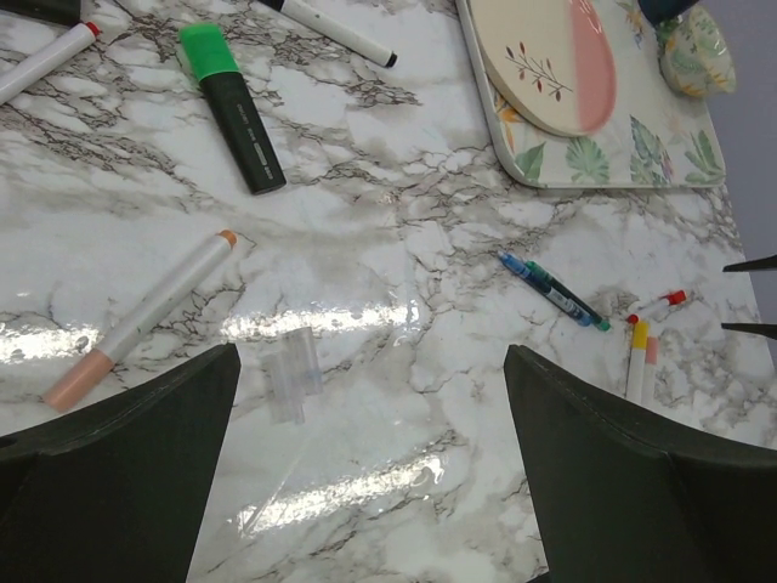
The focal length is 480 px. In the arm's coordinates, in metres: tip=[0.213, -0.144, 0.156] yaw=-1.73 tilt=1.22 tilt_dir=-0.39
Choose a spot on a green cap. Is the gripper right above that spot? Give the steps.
Green cap: pixel (206, 47)
Spot straight below the gripper: (246, 390)
Gap right in the picture ≈ -0.046 m
Gap up in the picture ≈ 0.198 m
Picture right, in the arm's axes = (cos(yaw), sin(yaw)) = (cos(-1.73), sin(-1.73)) = (-0.159, -0.987)
Picture up, in the arm's axes = (-sin(yaw), cos(yaw)) = (0.987, -0.159)
Move = gap right × picture right + gap up × picture up = -0.046 × (-0.159, -0.987) + 0.198 × (0.987, -0.159) = (0.203, 0.014) m
Goal = tip + move = (0.213, -0.144) + (0.203, 0.014) = (0.416, -0.130) m
Length of the move = √(0.203² + 0.014²) = 0.203 m
Lined up (within 0.02 m)? 0.203 ≥ 0.02, so no
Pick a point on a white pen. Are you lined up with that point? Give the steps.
White pen: pixel (317, 23)
Spot straight below the gripper: (246, 390)
Gap right in the picture ≈ 0.025 m
Gap up in the picture ≈ 0.260 m
Picture right, in the arm's axes = (cos(yaw), sin(yaw)) = (cos(-1.73), sin(-1.73)) = (-0.159, -0.987)
Picture up, in the arm's axes = (-sin(yaw), cos(yaw)) = (0.987, -0.159)
Move = gap right × picture right + gap up × picture up = 0.025 × (-0.159, -0.987) + 0.260 × (0.987, -0.159) = (0.253, -0.066) m
Goal = tip + move = (0.213, -0.144) + (0.253, -0.066) = (0.466, -0.210) m
Length of the move = √(0.253² + (-0.066)²) = 0.261 m
Lined up (within 0.02 m)? 0.261 ≥ 0.02, so no
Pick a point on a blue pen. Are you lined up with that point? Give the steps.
Blue pen: pixel (514, 264)
Spot straight below the gripper: (246, 390)
Gap right in the picture ≈ 0.211 m
Gap up in the picture ≈ 0.113 m
Picture right, in the arm's axes = (cos(yaw), sin(yaw)) = (cos(-1.73), sin(-1.73)) = (-0.159, -0.987)
Picture up, in the arm's axes = (-sin(yaw), cos(yaw)) = (0.987, -0.159)
Move = gap right × picture right + gap up × picture up = 0.211 × (-0.159, -0.987) + 0.113 × (0.987, -0.159) = (0.078, -0.226) m
Goal = tip + move = (0.213, -0.144) + (0.078, -0.226) = (0.291, -0.370) m
Length of the move = √(0.078² + (-0.226)²) = 0.239 m
Lined up (within 0.02 m)? 0.239 ≥ 0.02, so no
